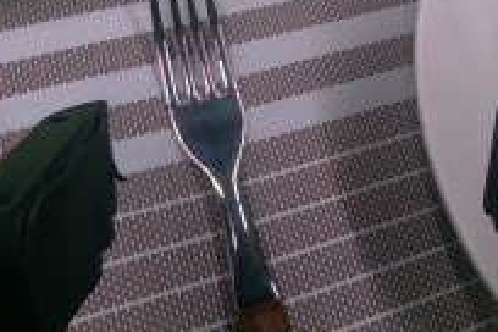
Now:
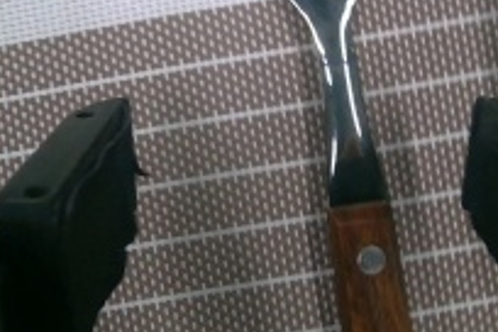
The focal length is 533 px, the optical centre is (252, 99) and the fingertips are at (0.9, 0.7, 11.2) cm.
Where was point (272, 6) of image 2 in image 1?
[182, 165]
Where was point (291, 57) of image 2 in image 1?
[200, 201]
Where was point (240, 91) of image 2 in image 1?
[164, 230]
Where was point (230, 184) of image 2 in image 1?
[162, 302]
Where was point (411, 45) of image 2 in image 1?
[284, 183]
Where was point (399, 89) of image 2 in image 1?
[279, 215]
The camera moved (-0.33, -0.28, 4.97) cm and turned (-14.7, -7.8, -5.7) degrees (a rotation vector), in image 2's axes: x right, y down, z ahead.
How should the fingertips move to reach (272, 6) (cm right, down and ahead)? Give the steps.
Match in image 1: (182, 165)
Lens distortion: small
With the camera's turn undone = (182, 165) rotated by (14.7, 7.8, 5.7) degrees = (256, 24)
Disparity in y = 24 - 6 = 18 px
Pixels from centre = 24 - 99 = -75 px
Depth = (focal length * move down - pixels from centre * move ahead) / disparity = (533 * (-0.28) - (-75) * 4.97) / 18 = (-149.24 - (-372.75)) / 18 = 223.51 / 18 = 12.4 cm
Right of the camera = (x - centre x) * depth / focal length = (272 - 252) * 12.4 / 533 = 0.5 cm
Down from the camera = (y - centre y) * depth / focal length = (6 - 99) * 12.4 / 533 = -2.2 cm
Offset = (right, down, depth) - fingertips = (0.5, -2.2, 12.4) - (0.9, 0.7, 11.2) = (-0.4, -2.9, 1.2) cm
Between the fingers? no
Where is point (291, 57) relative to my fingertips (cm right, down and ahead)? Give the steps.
Match in image 1: (200, 201)
Lens distortion: small
With the camera's turn undone = (200, 201) rotated by (14.7, 7.8, 5.7) degrees = (270, 61)
Disparity in x = 270 - 291 = -21 px
Pixels from centre = 270 - 252 = 18 px
Depth = (focal length * move right - pixels from centre * move ahead) / disparity = (533 * (-0.33) - 18 * 4.97) / (-21) = (-175.89 - 89.46) / (-21) = -265.35 / (-21) = 12.6 cm
Right of the camera = (x - centre x) * depth / focal length = (291 - 252) * 12.6 / 533 = 0.9 cm
Down from the camera = (y - centre y) * depth / focal length = (57 - 99) * 12.6 / 533 = -1.0 cm
Offset = (right, down, depth) - fingertips = (0.9, -1.0, 12.6) - (0.9, 0.7, 11.2) = (0.0, -1.7, 1.4) cm
Between the fingers? no
